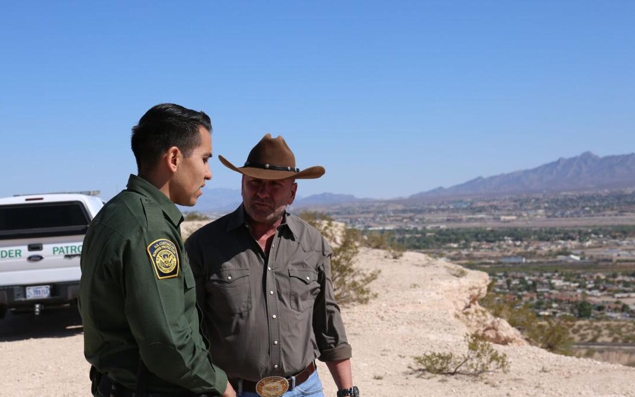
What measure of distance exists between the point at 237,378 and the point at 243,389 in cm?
7

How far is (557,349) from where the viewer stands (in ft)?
39.9

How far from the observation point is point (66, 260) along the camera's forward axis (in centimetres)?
827

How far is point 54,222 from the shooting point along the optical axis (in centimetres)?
877

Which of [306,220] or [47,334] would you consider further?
[306,220]

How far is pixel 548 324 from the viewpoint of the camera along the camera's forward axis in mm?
13281

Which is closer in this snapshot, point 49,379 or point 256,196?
point 256,196

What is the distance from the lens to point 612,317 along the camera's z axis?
2933cm

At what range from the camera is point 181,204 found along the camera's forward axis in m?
2.27

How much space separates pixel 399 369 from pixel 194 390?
620cm

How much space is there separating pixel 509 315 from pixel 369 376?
6.70 metres

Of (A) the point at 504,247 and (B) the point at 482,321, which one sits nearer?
(B) the point at 482,321

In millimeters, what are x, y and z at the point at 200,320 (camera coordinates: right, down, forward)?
(-514, 533, 2846)

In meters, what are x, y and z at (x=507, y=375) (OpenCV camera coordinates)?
(2.28, 2.13, 7.80)

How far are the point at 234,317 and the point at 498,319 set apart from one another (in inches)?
379

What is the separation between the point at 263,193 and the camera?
123 inches

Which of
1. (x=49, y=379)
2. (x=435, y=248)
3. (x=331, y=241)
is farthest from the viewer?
(x=435, y=248)

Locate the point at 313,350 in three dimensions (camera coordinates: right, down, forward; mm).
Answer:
(-18, 733, 3139)

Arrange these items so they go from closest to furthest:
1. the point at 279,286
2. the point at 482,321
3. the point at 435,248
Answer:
the point at 279,286
the point at 482,321
the point at 435,248

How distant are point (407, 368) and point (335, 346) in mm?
5003

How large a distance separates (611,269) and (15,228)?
59.5 meters

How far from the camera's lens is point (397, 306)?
11273mm

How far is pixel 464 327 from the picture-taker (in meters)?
10.4
